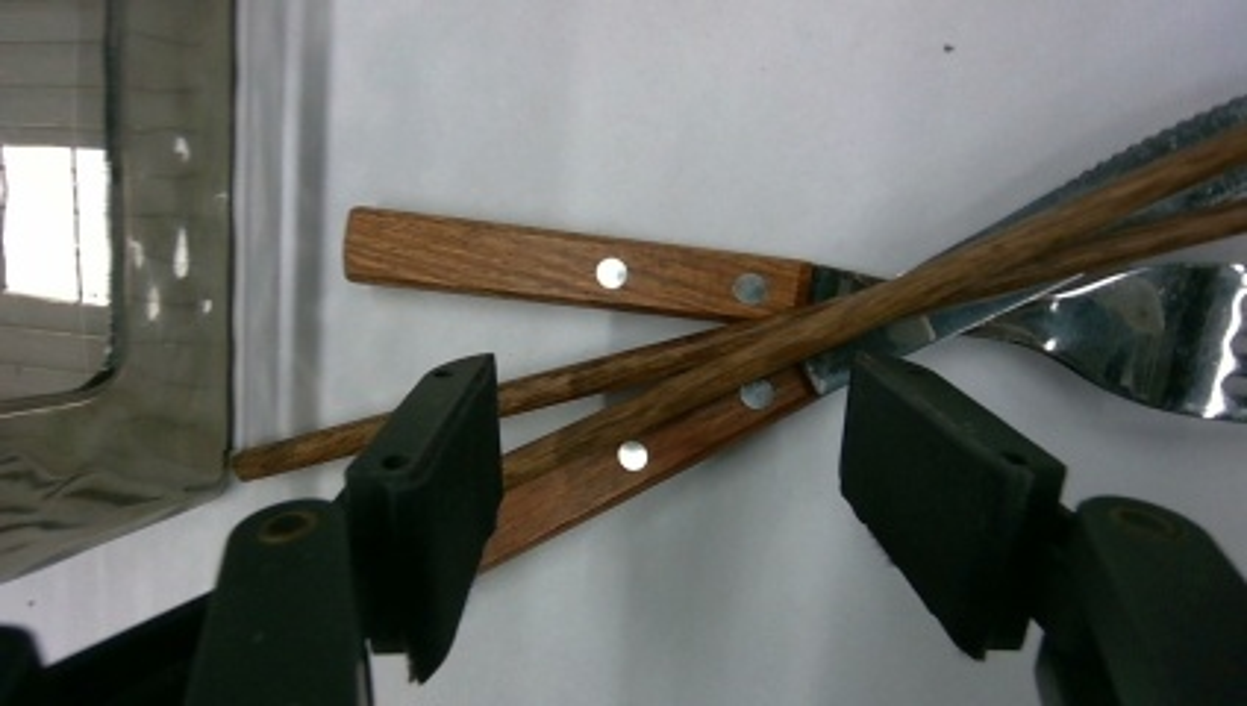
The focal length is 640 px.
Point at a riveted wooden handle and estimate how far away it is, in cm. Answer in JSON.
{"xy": [422, 251], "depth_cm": 13.5}
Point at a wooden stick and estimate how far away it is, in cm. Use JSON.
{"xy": [833, 322], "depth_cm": 10.4}
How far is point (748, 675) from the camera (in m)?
0.136
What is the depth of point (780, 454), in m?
0.131
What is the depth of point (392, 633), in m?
0.070
